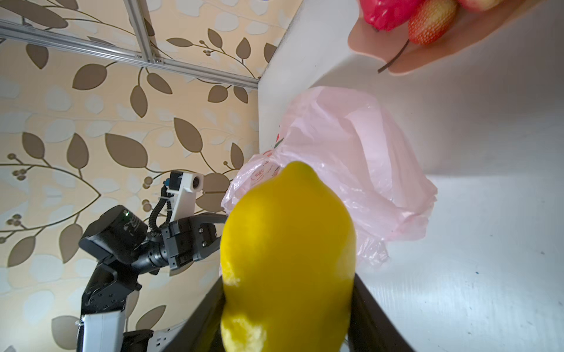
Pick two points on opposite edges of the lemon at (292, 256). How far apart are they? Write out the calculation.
True span ≈ 5.3 cm
Opposite edges: (220, 256), (355, 256)
Span in the image = 355 − 220 = 135 px
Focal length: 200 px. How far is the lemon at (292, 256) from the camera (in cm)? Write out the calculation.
Depth = focal length × true span ÷ span in the image = 200 × 5.3 ÷ 135 = 7.9 cm
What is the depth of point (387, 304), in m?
0.278
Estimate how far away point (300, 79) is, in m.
0.528
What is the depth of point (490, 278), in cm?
18.1
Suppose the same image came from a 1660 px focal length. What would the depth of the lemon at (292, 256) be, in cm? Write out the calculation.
Depth = focal length × true span ÷ span in the image = 1660 × 5.3 ÷ 135 = 65.2 cm
